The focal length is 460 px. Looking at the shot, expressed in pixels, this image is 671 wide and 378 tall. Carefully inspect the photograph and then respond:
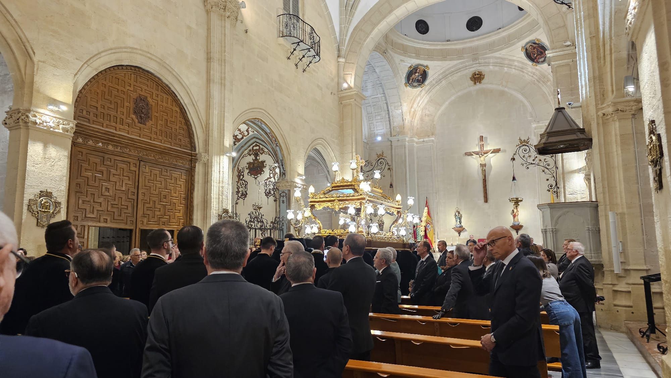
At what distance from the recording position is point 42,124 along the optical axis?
7.59 metres

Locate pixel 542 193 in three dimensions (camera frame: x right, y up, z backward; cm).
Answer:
(878, -21, -1966)

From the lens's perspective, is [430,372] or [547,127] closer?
[430,372]

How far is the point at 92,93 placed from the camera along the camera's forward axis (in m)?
8.78

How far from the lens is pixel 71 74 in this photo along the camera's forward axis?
8211 millimetres

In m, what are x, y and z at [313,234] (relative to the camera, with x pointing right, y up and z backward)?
(-0.64, -1.31, -13.45)

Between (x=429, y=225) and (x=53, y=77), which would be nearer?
(x=53, y=77)

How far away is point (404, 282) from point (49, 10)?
813cm

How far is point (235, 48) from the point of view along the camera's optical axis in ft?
41.0

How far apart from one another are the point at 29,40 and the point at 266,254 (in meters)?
5.77

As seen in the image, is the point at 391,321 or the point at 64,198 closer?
the point at 391,321

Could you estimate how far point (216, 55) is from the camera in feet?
38.4

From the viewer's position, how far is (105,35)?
29.6 ft

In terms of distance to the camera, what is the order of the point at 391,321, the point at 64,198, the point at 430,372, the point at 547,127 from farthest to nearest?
the point at 547,127, the point at 64,198, the point at 391,321, the point at 430,372

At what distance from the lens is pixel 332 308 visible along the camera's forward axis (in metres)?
3.09

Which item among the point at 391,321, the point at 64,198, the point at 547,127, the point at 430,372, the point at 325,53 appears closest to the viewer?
the point at 430,372

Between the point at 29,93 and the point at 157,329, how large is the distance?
732 centimetres

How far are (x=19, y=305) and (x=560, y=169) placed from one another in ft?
54.7

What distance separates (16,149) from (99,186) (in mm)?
1636

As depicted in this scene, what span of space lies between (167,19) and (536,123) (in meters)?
15.9

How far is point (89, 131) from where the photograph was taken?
28.4 feet

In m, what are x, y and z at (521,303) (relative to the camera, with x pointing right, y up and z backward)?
(1.37, -0.84, -3.40)

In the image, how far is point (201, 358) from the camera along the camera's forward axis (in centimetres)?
198
